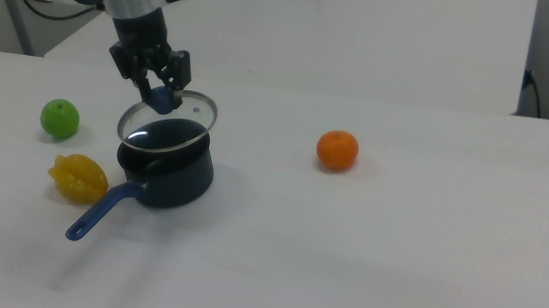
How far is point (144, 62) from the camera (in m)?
0.959
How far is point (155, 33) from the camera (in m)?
0.908
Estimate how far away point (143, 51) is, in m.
0.945
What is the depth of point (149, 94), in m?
1.027
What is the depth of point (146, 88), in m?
1.017
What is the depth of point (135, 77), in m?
0.991
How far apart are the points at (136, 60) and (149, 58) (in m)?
0.029
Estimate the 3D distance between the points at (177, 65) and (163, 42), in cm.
4.1
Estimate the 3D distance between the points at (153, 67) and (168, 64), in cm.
3.2
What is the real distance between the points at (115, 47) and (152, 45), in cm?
9.6
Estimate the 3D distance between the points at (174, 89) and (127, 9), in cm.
15.9
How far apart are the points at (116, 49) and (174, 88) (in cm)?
11.4
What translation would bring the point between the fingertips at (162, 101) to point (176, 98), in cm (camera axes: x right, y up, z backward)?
2.5, 0.4, 3.4
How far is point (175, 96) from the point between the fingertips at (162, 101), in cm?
4.3
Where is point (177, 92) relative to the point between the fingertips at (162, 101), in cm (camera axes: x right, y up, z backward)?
2.7, 1.4, 4.2
